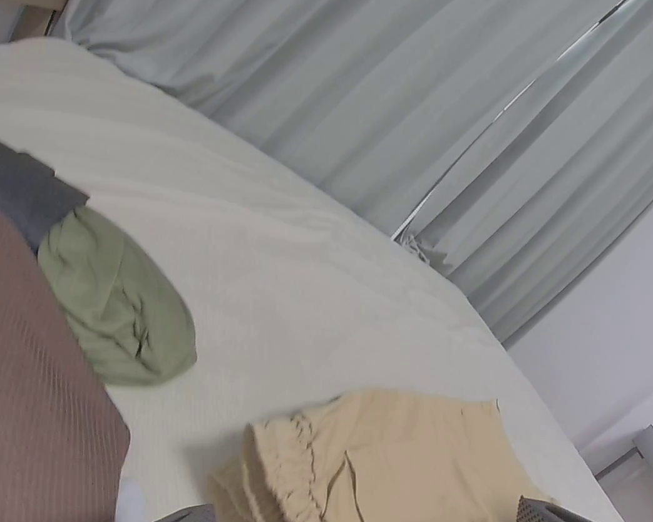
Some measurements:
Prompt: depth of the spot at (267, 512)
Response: 4.7 inches

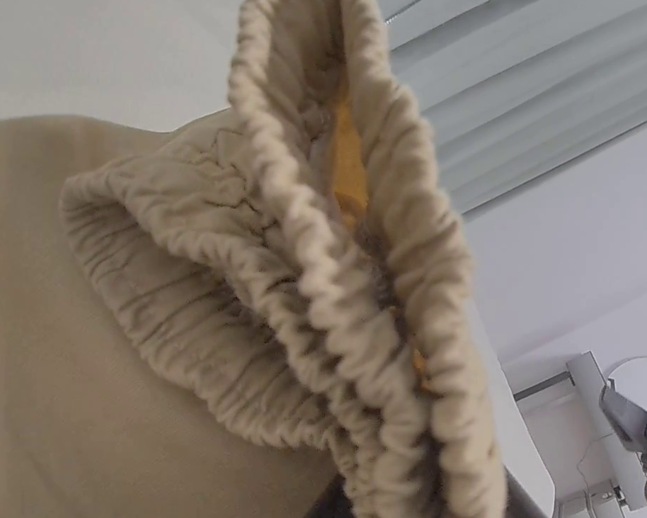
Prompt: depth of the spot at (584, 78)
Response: 49.8 inches

